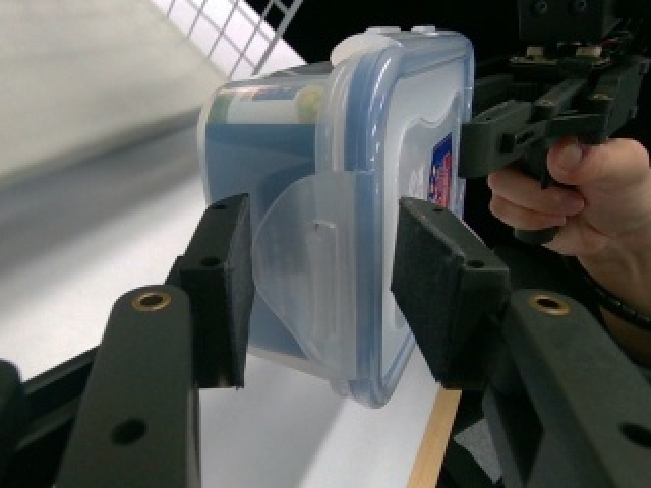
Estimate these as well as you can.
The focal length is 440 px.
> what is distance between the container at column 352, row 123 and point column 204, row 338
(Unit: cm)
about 6.1 cm
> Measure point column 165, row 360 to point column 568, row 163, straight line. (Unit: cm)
about 21.2 cm
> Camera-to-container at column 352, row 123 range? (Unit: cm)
about 10.7 cm
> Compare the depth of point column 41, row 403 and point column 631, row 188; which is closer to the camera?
point column 41, row 403
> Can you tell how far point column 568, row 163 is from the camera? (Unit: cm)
about 21.4 cm
